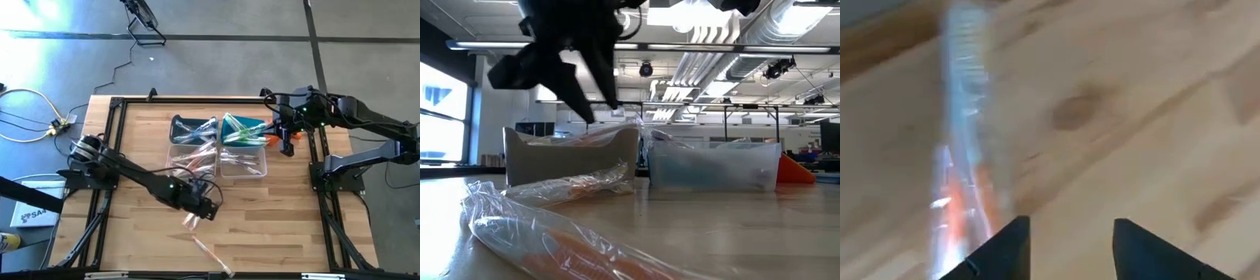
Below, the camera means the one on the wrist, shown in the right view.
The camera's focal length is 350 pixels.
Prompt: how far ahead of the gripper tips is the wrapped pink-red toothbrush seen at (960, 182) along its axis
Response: 6.2 cm

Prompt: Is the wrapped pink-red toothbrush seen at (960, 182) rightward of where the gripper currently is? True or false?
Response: false

